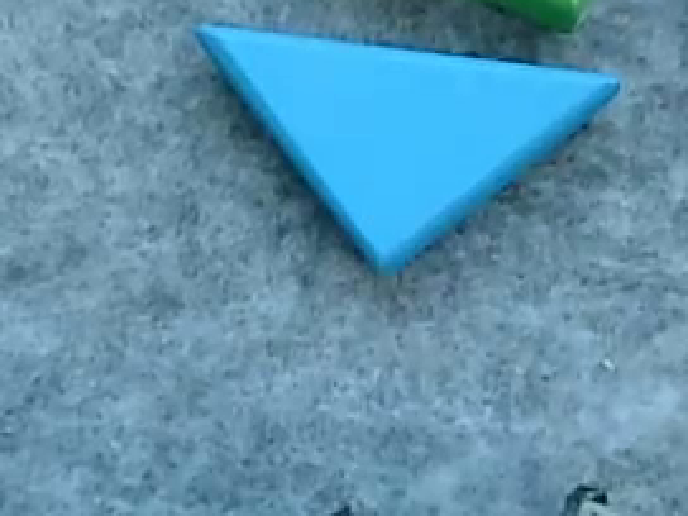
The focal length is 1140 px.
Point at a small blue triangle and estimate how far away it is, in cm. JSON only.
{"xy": [405, 137], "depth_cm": 12.2}
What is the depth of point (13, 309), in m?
0.13
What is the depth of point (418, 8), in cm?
13.1
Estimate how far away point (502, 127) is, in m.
0.12
